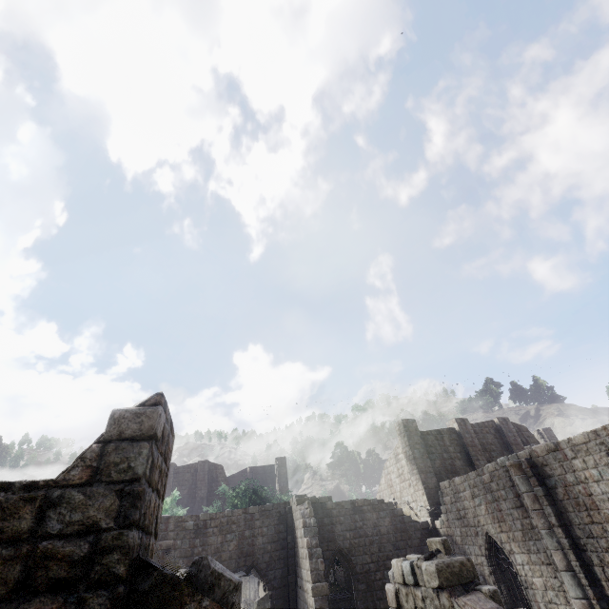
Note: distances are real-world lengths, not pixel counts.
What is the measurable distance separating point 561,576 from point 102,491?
17.8 metres

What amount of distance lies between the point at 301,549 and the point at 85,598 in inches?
692

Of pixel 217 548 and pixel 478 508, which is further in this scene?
pixel 217 548

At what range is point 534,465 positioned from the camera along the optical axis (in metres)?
13.7

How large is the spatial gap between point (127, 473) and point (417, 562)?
6269mm

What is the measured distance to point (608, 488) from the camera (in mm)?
11062

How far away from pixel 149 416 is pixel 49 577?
1.30 meters

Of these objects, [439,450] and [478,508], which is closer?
[478,508]

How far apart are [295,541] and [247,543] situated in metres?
2.92

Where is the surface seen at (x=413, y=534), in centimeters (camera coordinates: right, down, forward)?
(720, 1518, 2011)

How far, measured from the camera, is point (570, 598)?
1188cm

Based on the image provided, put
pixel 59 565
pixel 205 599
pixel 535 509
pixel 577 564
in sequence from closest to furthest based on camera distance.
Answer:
pixel 59 565, pixel 205 599, pixel 577 564, pixel 535 509

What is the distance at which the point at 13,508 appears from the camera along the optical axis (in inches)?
100

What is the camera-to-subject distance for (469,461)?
79.2 ft

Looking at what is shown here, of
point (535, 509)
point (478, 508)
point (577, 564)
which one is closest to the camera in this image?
point (577, 564)

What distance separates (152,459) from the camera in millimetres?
3109

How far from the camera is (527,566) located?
13.9 meters

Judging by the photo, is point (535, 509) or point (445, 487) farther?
point (445, 487)

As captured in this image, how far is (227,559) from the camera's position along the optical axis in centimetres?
1767

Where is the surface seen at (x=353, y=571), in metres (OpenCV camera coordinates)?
(2.96, 16.15, 18.42)

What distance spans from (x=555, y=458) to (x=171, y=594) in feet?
53.0

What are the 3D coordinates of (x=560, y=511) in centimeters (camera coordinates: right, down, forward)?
(1065, 859, 1264)

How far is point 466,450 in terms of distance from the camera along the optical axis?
24.5m
